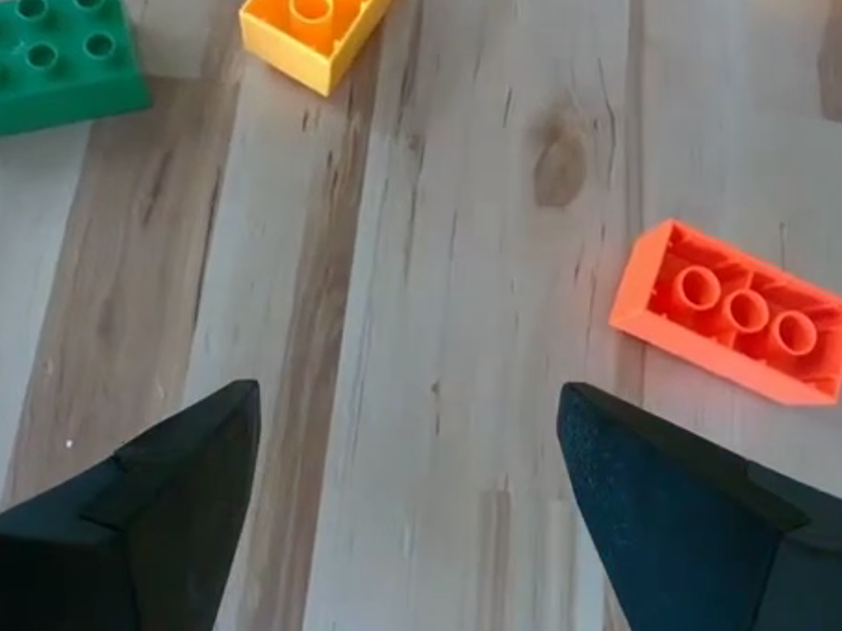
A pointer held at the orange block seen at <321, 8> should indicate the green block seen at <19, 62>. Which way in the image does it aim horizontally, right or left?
Left
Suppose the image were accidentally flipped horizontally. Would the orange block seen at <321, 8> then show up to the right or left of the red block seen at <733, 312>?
Right
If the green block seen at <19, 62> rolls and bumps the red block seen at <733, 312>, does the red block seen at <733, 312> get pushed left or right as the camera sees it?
Right
